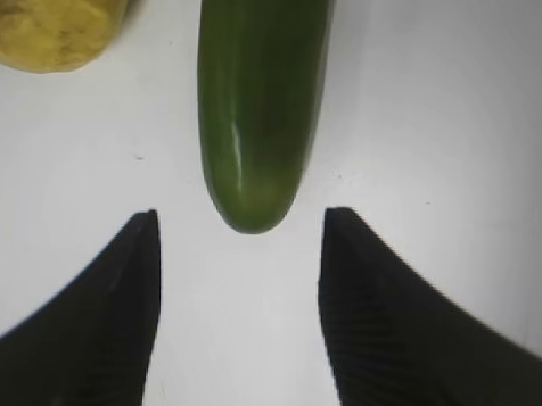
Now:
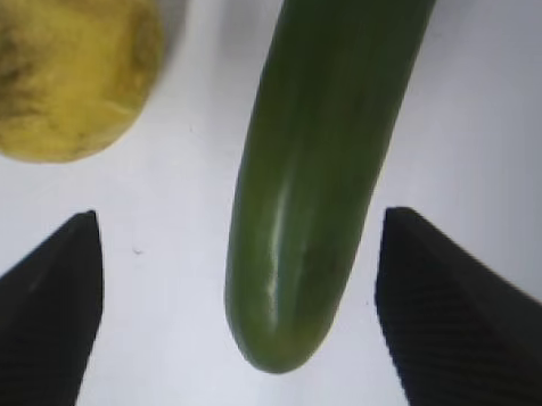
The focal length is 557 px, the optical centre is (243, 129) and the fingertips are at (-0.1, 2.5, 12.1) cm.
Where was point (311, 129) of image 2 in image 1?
out of view
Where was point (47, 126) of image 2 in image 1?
[33, 24]
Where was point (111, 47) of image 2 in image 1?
out of view
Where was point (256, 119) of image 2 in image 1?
[204, 4]
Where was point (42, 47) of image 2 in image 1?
out of view
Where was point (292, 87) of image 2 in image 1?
out of view
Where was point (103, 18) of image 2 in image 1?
out of view
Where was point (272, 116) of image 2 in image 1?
out of view
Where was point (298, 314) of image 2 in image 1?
[262, 168]
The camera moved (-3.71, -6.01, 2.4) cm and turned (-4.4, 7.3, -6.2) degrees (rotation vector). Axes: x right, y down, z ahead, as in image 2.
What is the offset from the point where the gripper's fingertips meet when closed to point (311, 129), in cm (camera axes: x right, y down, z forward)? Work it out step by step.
Match in image 1: out of view, so can't triangulate
Depth ≈ 16.2 cm
Right of the camera = (x - centre x) × depth / focal length = (311 - 243) × 16.2 / 557 = 2.0 cm
Down from the camera = (y - centre y) × depth / focal length = (129 - 129) × 16.2 / 557 = 0.0 cm
Offset = (right, down, depth) - fingertips = (2.0, 0.0, 16.2) - (-0.1, 2.5, 12.1) = (2.1, -2.5, 4.1) cm
Between the fingers? no
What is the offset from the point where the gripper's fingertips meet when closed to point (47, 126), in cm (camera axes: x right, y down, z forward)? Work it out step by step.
Match in image 1: (33, 24)
Lens distortion: small
Corrected for the turn = (33, 24) rotated by (4.4, -7.3, 6.2) degrees = (-41, -57)
Disparity in y = -57 - 126 = -183 px
Pixels from centre = -57 - 129 = -186 px
Depth = (focal length × move down - pixels from centre × move ahead) / disparity = (557 × (-6.01) - (-186) × 2.4) / (-183) = (-3347.57 - (-446.4)) / (-183) = -2901.17 / (-183) = 15.9 cm
Right of the camera = (x - centre x) × depth / focal length = (47 - 243) × 15.9 / 557 = -5.6 cm
Down from the camera = (y - centre y) × depth / focal length = (126 - 129) × 15.9 / 557 = -0.1 cm
Offset = (right, down, depth) - fingertips = (-5.6, -0.1, 15.9) - (-0.1, 2.5, 12.1) = (-5.5, -2.6, 3.8) cm
Between the fingers? no
